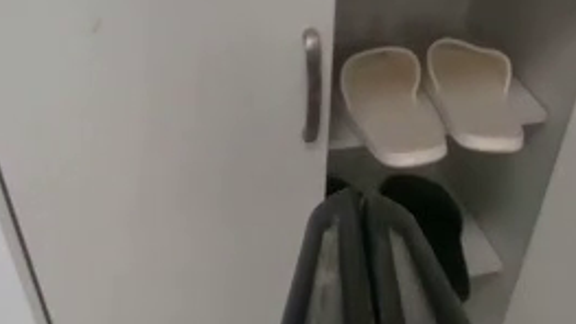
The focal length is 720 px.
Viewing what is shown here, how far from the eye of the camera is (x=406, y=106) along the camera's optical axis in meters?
0.59

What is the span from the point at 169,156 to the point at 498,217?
382 mm

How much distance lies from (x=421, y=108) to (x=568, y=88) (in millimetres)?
114

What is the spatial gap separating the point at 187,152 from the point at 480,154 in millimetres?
377

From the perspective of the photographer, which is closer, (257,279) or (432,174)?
(257,279)

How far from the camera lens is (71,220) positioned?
0.46 m

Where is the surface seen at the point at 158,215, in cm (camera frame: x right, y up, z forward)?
(-8.7, -3.7, 48.2)

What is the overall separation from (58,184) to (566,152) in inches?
14.90

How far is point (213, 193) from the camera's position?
0.48 metres

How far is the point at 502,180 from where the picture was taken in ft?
2.26

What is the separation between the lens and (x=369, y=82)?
1.935 feet

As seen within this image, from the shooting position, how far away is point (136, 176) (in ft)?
1.51

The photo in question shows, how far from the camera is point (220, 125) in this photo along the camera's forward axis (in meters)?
0.46

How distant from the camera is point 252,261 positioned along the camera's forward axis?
1.746ft

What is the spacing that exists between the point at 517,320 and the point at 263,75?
38.0 cm

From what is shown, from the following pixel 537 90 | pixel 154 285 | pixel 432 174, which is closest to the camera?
pixel 154 285

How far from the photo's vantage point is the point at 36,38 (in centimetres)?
39.1

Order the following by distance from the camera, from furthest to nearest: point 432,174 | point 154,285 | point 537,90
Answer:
point 432,174, point 537,90, point 154,285

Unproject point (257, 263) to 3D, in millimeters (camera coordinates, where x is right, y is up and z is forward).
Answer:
(-24, -77, 535)

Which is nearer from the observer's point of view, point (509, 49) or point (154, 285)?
point (154, 285)

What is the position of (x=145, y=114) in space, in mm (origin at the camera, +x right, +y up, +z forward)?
(-85, 27, 435)

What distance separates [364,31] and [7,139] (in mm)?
403
